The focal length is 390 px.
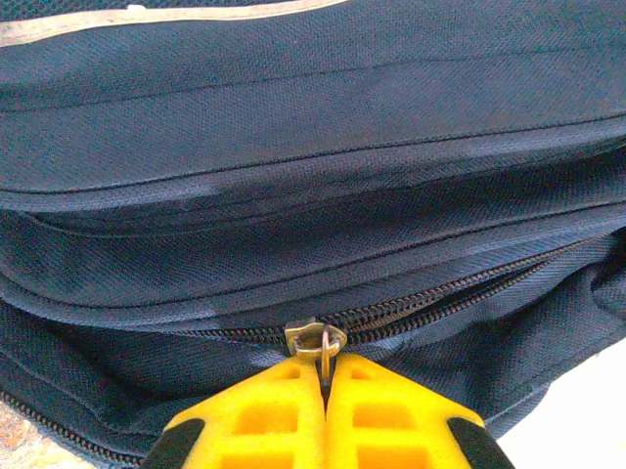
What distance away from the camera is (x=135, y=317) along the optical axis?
8.8 centimetres

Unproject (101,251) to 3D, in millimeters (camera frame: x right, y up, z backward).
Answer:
(-54, -4, -94)

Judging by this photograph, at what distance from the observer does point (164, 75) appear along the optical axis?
0.320 ft

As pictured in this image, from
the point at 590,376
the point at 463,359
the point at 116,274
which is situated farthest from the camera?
the point at 590,376

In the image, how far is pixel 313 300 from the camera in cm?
9.6

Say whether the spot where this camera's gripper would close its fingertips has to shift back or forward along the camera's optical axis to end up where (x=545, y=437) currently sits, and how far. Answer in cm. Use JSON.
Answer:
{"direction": "forward", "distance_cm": 11.2}

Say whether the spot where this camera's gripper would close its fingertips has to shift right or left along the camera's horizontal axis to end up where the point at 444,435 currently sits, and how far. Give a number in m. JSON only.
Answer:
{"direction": "right", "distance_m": 0.018}

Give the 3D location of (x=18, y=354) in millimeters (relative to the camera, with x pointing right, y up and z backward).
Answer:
(-75, -30, -95)

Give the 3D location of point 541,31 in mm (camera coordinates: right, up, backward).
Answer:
(64, 59, -109)

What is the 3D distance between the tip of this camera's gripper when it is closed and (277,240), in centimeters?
3.6

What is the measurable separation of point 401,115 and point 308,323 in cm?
5.7

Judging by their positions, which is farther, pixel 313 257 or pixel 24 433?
pixel 24 433

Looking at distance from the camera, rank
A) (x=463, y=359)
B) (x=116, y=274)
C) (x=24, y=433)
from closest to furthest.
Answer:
(x=116, y=274)
(x=463, y=359)
(x=24, y=433)

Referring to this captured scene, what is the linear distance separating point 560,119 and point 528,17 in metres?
0.04

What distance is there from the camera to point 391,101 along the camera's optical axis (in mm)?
98

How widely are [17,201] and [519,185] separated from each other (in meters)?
0.12

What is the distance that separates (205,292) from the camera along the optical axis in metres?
0.09

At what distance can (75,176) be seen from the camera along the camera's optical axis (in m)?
0.09

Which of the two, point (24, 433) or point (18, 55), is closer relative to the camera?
point (18, 55)

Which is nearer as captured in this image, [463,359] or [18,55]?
[18,55]

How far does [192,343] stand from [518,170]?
0.10 m

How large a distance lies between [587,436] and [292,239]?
0.22m

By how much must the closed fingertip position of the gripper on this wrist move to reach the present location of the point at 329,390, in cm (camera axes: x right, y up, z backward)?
(0.1, 0.5, 1.8)

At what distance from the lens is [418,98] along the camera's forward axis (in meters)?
0.10

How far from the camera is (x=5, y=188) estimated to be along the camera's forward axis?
8.5cm

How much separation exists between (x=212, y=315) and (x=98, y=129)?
0.175 feet

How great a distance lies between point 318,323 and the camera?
0.09 meters
